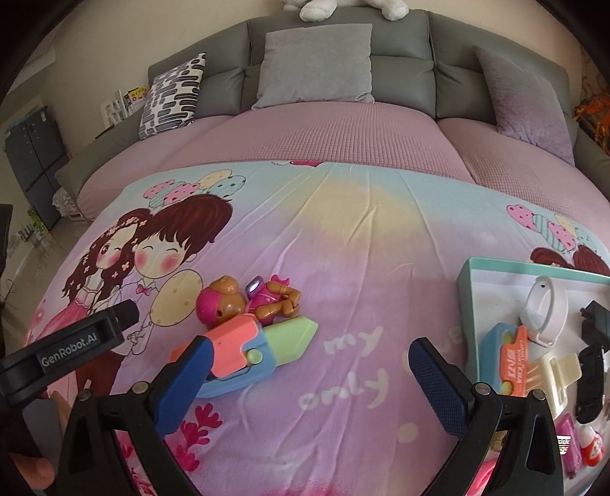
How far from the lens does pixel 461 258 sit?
0.617 feet

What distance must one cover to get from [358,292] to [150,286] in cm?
21.7

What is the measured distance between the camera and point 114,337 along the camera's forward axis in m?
0.08

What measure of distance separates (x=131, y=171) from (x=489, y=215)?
92.3cm

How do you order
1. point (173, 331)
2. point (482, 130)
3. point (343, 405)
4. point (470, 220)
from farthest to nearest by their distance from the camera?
point (482, 130)
point (470, 220)
point (173, 331)
point (343, 405)

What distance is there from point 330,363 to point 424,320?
78 millimetres

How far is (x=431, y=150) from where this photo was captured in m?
0.36

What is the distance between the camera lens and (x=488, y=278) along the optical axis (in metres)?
0.16

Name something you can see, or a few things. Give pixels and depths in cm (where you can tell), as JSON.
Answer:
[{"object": "pink cover", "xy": [324, 133], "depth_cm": 41.5}, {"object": "white ring-shaped case", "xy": [541, 308]}, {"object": "pastel toy carrot knife", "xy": [252, 347], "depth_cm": 14.2}, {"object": "teal box", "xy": [480, 274], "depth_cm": 15.9}, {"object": "cream clip", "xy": [556, 378]}, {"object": "cartoon bedsheet", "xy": [343, 236], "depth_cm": 22.3}]

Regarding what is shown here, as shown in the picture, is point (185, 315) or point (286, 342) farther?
point (185, 315)

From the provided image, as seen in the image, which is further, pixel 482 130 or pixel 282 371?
pixel 482 130

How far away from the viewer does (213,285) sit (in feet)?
0.53

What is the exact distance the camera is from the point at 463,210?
22.9 centimetres

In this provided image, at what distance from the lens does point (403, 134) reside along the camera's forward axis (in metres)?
0.41

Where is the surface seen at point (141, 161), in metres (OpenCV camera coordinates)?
(-0.578, -0.372, 0.592)

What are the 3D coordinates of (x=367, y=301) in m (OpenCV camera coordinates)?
(0.046, 0.025, 0.179)

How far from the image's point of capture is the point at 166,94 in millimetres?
669

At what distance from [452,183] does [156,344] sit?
40.2 cm
